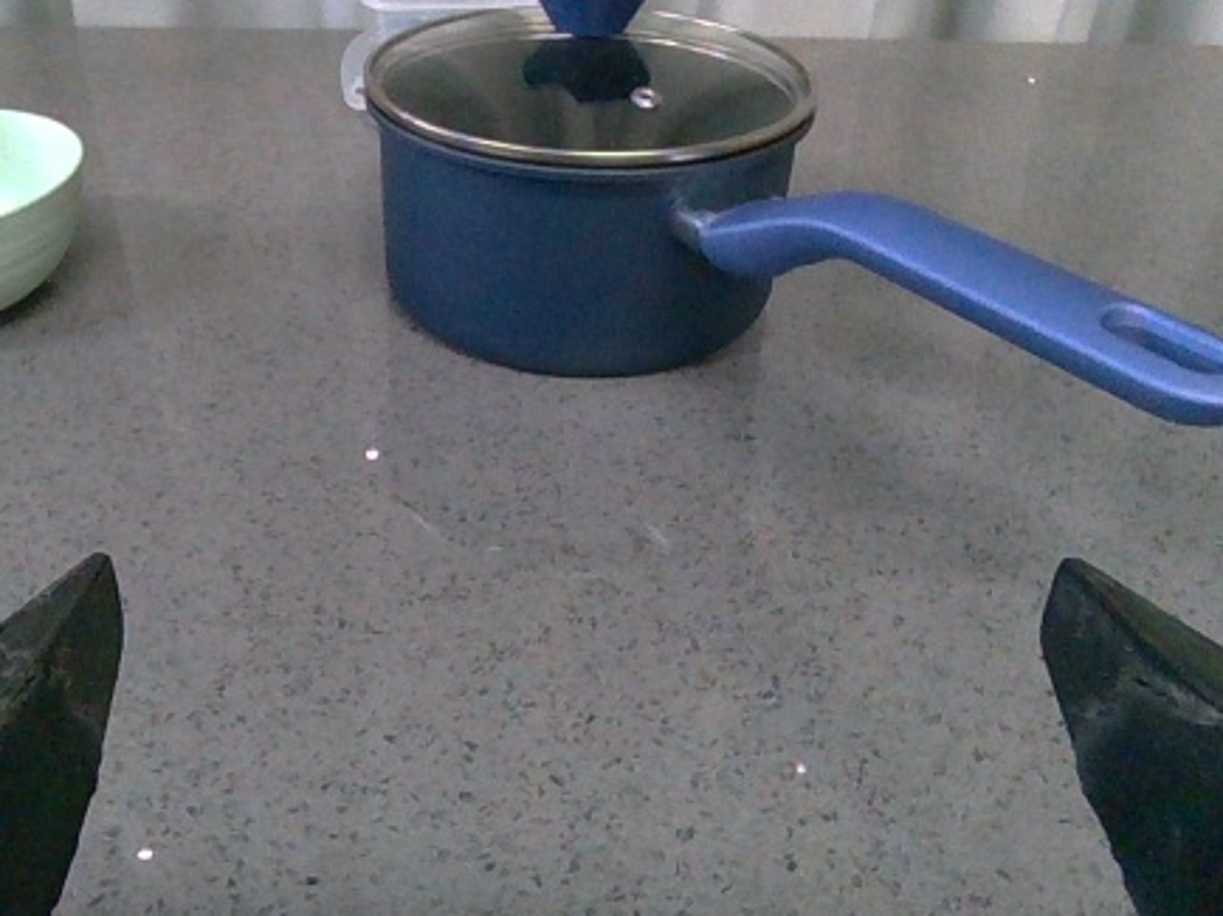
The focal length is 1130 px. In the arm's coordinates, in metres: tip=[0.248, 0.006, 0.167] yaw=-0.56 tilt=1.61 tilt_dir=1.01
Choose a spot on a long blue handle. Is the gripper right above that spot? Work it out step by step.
Long blue handle: pixel (1148, 356)
Going straight down, the gripper lands: below the picture
Gap right in the picture ≈ 0.144 m
Gap up in the picture ≈ 0.142 m
Picture right, in the arm's axes = (cos(yaw), sin(yaw)) = (cos(-0.56), sin(-0.56)) = (0.847, -0.531)
Picture up, in the arm's axes = (-sin(yaw), cos(yaw)) = (0.531, 0.847)
Move = gap right × picture right + gap up × picture up = 0.144 × (0.847, -0.531) + 0.142 × (0.531, 0.847) = (0.197, 0.044) m
Goal = tip + move = (0.248, 0.006) + (0.197, 0.044) = (0.445, 0.050) m
Distance to move = √(0.197² + 0.044²) = 0.202 m
Lined up (within 0.02 m)? 0.202 ≥ 0.02, so no
